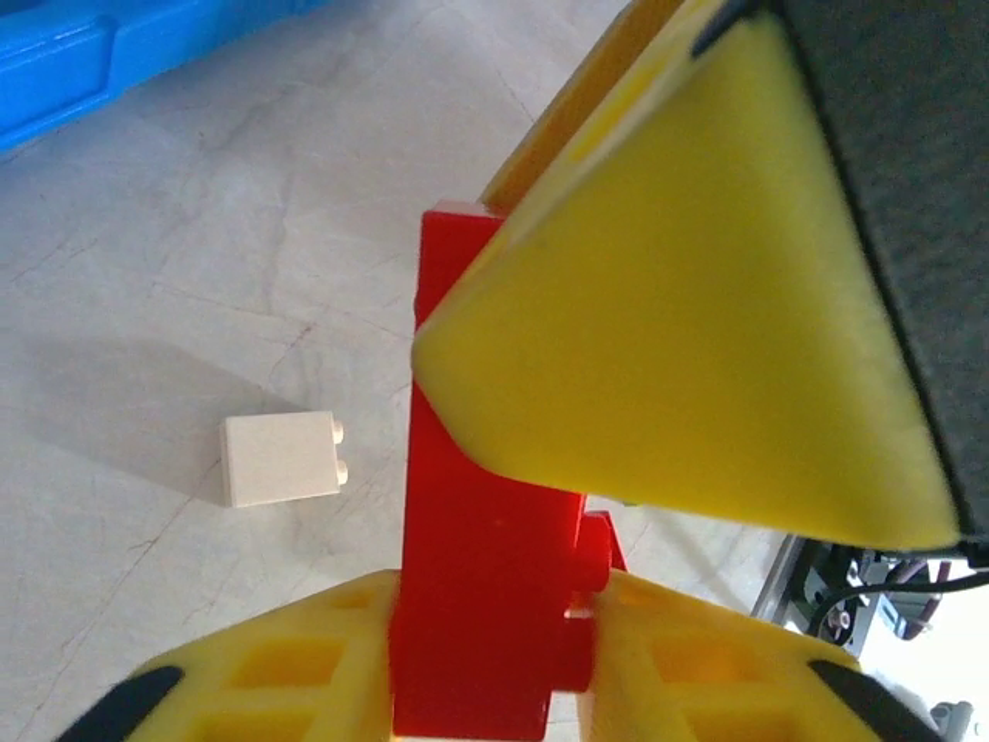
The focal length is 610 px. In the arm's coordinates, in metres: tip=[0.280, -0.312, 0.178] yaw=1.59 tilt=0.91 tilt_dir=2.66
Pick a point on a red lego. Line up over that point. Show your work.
Red lego: at (499, 552)
Spot straight below the gripper: (490, 602)
Error right in the picture ≈ -0.010 m
Error up in the picture ≈ 0.007 m
Picture right, in the arm's axes = (cos(yaw), sin(yaw)) = (cos(1.59), sin(1.59)) = (-0.019, 1.000)
Picture up, in the arm's axes = (-sin(yaw), cos(yaw)) = (-1.000, -0.019)
Move = error right × picture right + error up × picture up = -0.010 × (-0.019, 1.000) + 0.007 × (-1.000, -0.019) = (-0.007, -0.010) m
New position = tip + move = (0.280, -0.312) + (-0.007, -0.010) = (0.273, -0.322) m
Distance to move = √((-0.007)² + (-0.010)²) = 0.012 m
Lined up to begin with (within 0.02 m)? 0.012 < 0.02, so yes
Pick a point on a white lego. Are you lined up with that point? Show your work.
White lego: at (280, 456)
Spot straight below the gripper: (490, 602)
Error right in the picture ≈ -0.002 m
Error up in the picture ≈ 0.043 m
Picture right, in the arm's axes = (cos(yaw), sin(yaw)) = (cos(1.59), sin(1.59)) = (-0.019, 1.000)
Picture up, in the arm's axes = (-sin(yaw), cos(yaw)) = (-1.000, -0.019)
Move = error right × picture right + error up × picture up = -0.002 × (-0.019, 1.000) + 0.043 × (-1.000, -0.019) = (-0.043, -0.003) m
New position = tip + move = (0.280, -0.312) + (-0.043, -0.003) = (0.237, -0.315) m
Distance to move = √((-0.043)² + (-0.003)²) = 0.043 m
Lined up (within 0.02 m)? 0.043 ≥ 0.02, so no
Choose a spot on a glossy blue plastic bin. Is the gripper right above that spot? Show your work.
Glossy blue plastic bin: at (73, 54)
Spot straight below the gripper: (490, 602)
Error right in the picture ≈ -0.083 m
Error up in the picture ≈ 0.152 m
Picture right, in the arm's axes = (cos(yaw), sin(yaw)) = (cos(1.59), sin(1.59)) = (-0.019, 1.000)
Picture up, in the arm's axes = (-sin(yaw), cos(yaw)) = (-1.000, -0.019)
Move = error right × picture right + error up × picture up = -0.083 × (-0.019, 1.000) + 0.152 × (-1.000, -0.019) = (-0.150, -0.086) m
New position = tip + move = (0.280, -0.312) + (-0.150, -0.086) = (0.130, -0.398) m
Distance to move = √((-0.150)² + (-0.086)²) = 0.173 m
Lined up (within 0.02 m)? 0.173 ≥ 0.02, so no
